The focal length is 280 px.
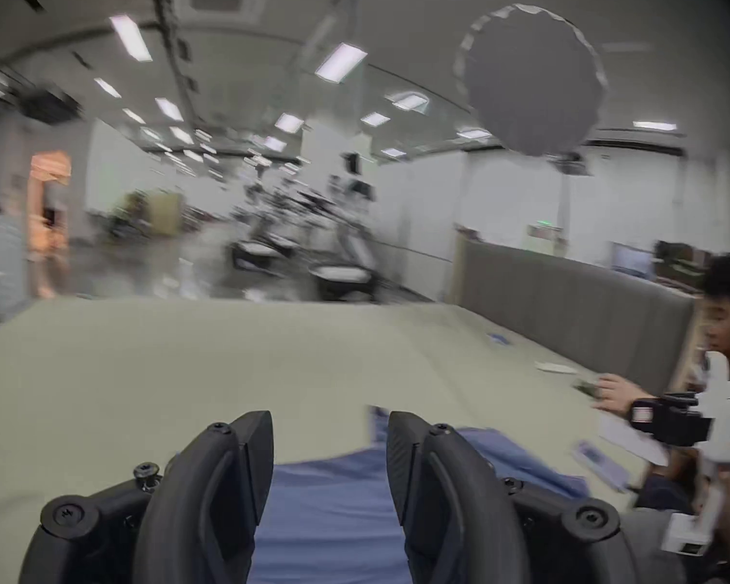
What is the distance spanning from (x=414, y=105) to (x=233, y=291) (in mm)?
8042

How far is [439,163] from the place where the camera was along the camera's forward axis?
301.3cm

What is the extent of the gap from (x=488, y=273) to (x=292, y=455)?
1158 millimetres

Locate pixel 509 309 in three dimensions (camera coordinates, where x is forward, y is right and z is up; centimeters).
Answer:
(110.5, 63.5, -7.3)

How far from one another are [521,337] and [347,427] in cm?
89.6

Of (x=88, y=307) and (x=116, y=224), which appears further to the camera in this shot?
(x=116, y=224)

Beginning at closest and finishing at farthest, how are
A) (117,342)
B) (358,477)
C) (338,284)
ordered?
(358,477), (117,342), (338,284)

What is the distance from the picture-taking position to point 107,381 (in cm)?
35.3

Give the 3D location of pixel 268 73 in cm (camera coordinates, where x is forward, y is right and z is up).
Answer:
(554.4, -236.4, 590.2)

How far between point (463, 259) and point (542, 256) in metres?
0.461

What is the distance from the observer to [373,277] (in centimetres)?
285.0

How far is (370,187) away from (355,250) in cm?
67.3

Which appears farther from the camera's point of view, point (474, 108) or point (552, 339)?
point (474, 108)

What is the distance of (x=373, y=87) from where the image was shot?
6.564m

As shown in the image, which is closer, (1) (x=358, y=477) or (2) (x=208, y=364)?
(1) (x=358, y=477)

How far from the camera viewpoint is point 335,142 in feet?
19.047

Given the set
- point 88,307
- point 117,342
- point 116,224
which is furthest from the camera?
point 116,224

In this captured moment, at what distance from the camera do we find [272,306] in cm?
98.6

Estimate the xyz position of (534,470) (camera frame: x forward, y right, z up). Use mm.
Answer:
(345, 294, -292)

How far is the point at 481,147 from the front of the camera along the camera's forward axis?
7637 mm

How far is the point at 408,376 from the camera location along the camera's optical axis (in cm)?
63.8

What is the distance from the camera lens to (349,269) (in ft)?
9.166

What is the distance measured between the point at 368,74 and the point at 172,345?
828.1cm
